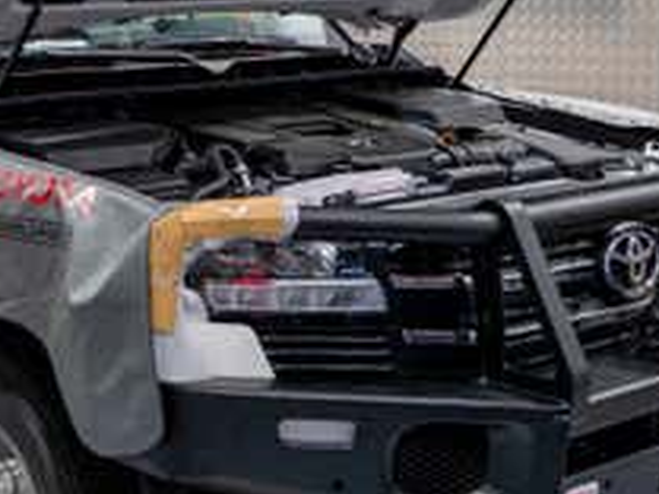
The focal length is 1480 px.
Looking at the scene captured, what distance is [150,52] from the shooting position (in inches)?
137

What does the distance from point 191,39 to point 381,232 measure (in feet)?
4.65

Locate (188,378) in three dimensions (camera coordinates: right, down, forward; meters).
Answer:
(-0.23, 0.22, 2.43)

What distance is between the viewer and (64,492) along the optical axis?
2.68 m

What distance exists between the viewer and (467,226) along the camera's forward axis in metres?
2.54

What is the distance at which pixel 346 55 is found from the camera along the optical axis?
12.8 feet

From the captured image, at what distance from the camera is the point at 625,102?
5.37 meters

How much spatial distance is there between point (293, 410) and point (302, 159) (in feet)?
2.27

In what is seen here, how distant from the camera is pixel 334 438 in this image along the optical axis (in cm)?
248

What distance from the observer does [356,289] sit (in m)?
2.60

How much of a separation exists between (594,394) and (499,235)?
33 cm

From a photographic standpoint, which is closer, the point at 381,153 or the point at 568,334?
the point at 568,334

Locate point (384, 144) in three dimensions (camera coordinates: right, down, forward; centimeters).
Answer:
(11, -22, 324)

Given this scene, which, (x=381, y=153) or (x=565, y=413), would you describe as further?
(x=381, y=153)

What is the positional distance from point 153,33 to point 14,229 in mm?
1161

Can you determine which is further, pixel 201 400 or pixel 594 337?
pixel 594 337

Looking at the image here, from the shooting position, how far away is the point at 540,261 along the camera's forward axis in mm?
2568

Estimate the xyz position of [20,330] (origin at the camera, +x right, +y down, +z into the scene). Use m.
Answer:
(-0.59, 0.16, 2.78)

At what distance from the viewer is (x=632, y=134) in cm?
370

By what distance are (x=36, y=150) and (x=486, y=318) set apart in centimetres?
91

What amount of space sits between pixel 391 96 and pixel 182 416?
1.49 meters
